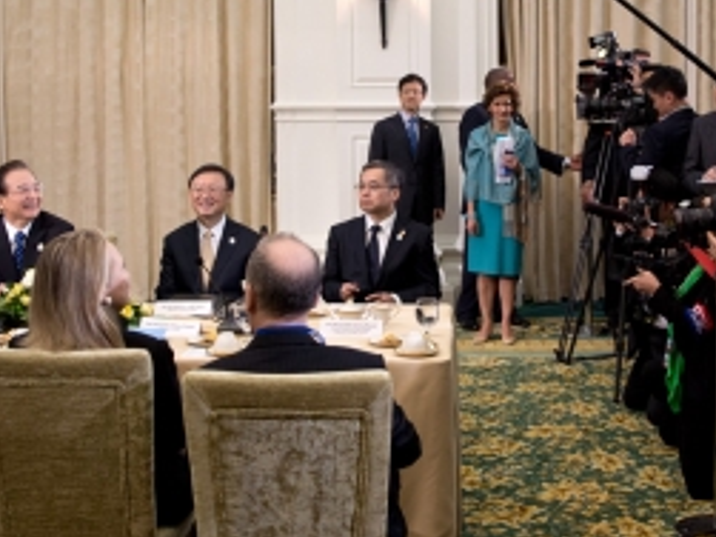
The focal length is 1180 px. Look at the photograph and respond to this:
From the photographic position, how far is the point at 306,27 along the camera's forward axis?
739 cm

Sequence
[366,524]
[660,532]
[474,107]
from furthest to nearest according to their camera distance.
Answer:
[474,107], [660,532], [366,524]

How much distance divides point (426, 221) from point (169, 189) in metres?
1.90

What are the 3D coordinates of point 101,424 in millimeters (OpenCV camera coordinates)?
(-569, 342, 2702)

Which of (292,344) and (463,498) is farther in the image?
(463,498)

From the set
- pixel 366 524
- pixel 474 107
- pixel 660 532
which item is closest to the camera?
pixel 366 524

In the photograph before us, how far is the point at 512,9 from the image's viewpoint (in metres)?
7.57

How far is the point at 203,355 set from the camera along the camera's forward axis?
136 inches

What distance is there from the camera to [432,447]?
3318mm

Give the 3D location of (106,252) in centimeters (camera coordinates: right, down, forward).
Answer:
(-59, -4, 282)

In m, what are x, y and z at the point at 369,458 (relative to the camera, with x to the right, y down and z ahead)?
(0.03, 0.39, 2.51)

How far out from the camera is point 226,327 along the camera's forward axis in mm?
3736

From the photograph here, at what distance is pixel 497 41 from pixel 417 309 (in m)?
4.12

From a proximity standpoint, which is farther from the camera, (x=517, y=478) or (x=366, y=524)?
(x=517, y=478)

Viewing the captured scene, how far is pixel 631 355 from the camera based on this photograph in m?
5.75

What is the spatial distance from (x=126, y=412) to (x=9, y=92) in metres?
5.82

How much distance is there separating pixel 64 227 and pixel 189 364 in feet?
5.82

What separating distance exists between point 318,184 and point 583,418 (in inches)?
111

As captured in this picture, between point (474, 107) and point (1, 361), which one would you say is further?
point (474, 107)

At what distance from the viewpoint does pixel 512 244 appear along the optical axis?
6.73 metres

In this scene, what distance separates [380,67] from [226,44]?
1217 mm

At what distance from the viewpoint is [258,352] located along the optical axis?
2.62 metres

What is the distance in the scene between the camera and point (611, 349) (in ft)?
21.1
